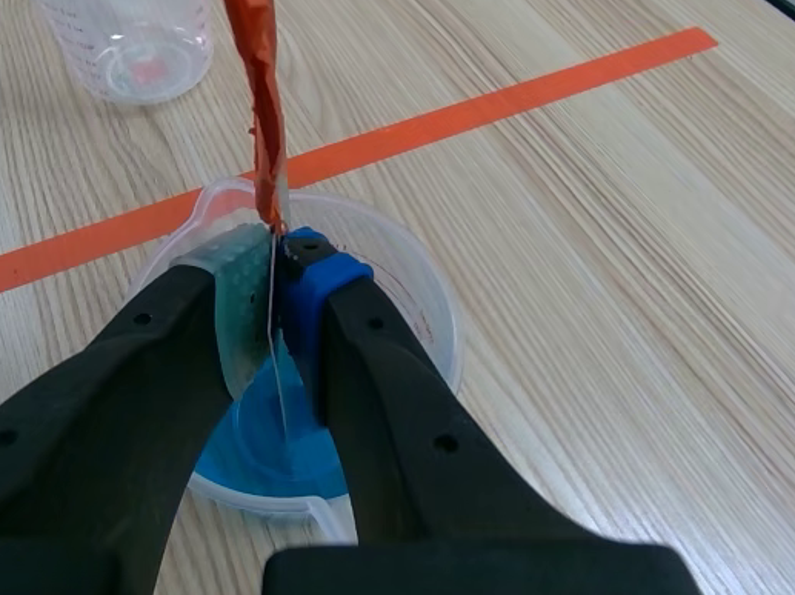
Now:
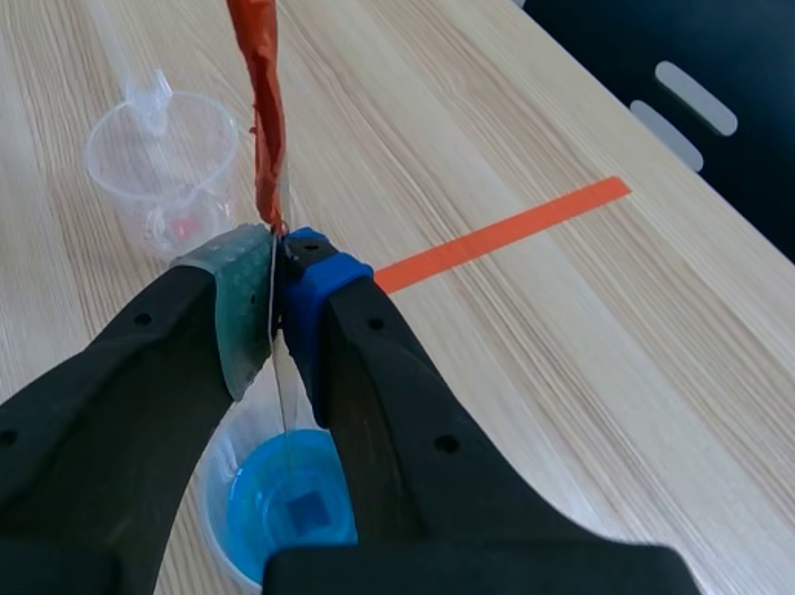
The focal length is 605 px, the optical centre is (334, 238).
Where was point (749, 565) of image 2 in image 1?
out of view
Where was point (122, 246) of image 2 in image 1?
[66, 92]
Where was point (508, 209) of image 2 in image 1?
[563, 60]
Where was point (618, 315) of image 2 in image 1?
[716, 181]
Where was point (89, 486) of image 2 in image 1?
on the gripper
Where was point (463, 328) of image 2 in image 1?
[511, 190]
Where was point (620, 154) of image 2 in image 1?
[701, 5]
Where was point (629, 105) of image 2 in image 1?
out of view
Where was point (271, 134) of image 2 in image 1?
on the gripper
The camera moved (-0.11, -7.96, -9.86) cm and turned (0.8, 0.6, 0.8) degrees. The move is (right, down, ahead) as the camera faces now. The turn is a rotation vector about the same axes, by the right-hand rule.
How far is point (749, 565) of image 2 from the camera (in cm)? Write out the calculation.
In image 1: out of view, so can't triangulate
Depth by eye ≈ 32.1 cm
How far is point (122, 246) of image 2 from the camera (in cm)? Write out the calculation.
In image 1: (66, 92)
Lens distortion: small
Without the rotation = (66, 92) rotated by (-0.8, -0.6, -0.8) degrees = (57, 104)
Disparity in y = 104 - 246 = -142 px
Pixels from centre = 104 - 238 = -134 px
Depth = (focal length · move down - pixels from centre · move ahead) / disparity = (605 · (-7.96) - (-134) · (-9.86)) / (-142) = (-4815.8 - 1321.24) / (-142) = -6137.04 / (-142) = 43.2 cm
